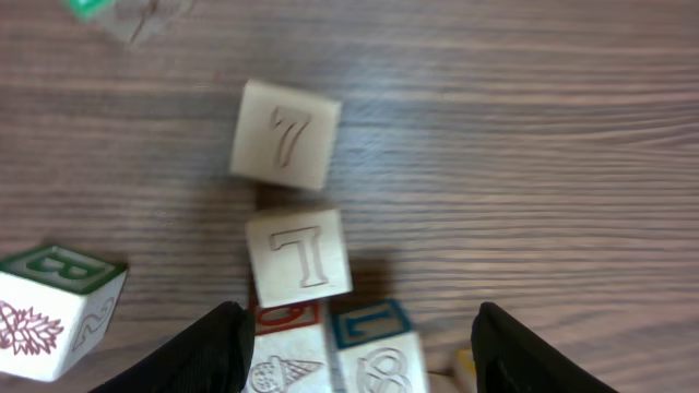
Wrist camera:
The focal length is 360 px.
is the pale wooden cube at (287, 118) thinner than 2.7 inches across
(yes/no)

Yes

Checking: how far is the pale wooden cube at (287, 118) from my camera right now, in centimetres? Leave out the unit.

11.1

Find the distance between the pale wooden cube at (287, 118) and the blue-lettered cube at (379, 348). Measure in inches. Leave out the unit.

3.4

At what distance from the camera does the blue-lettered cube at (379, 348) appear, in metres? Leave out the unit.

0.126

